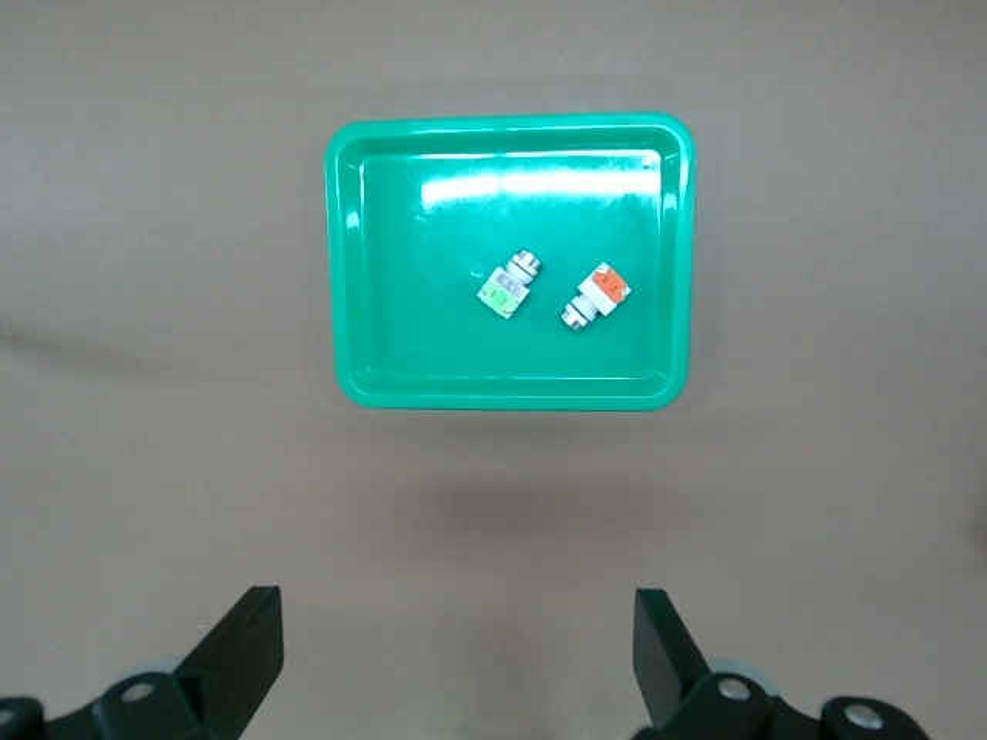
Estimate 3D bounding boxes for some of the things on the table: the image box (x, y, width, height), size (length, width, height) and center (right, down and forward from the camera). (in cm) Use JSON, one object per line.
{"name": "green plastic tray", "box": [325, 113, 369, 297], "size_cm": [32.7, 25.9, 2.9], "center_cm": [1.3, -9.6, 55.7]}

